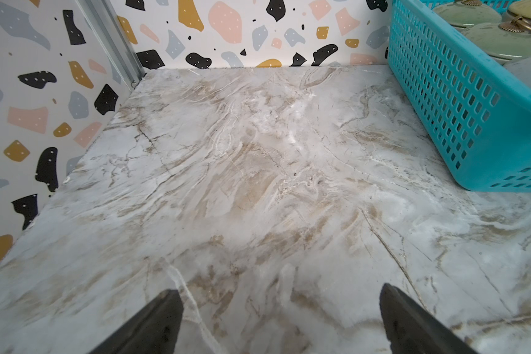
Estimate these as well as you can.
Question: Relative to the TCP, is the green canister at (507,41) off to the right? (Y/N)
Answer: Y

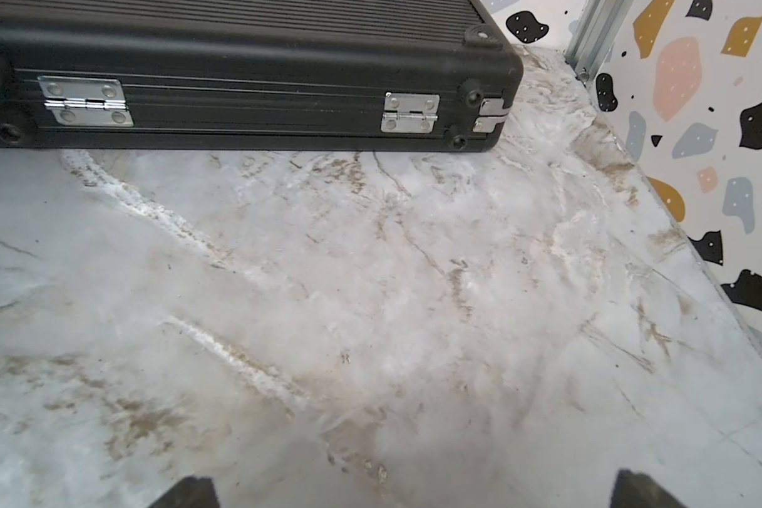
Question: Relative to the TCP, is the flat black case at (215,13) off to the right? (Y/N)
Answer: N

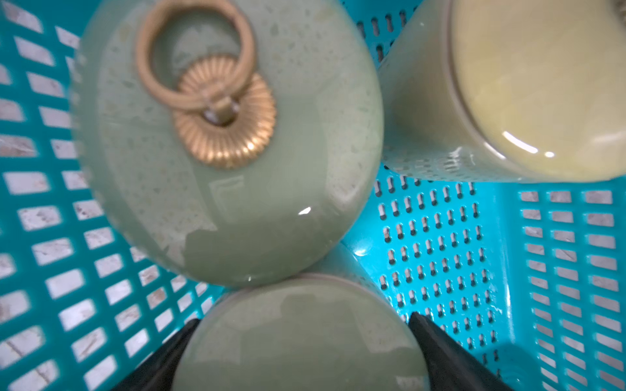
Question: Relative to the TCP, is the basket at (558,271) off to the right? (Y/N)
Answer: Y

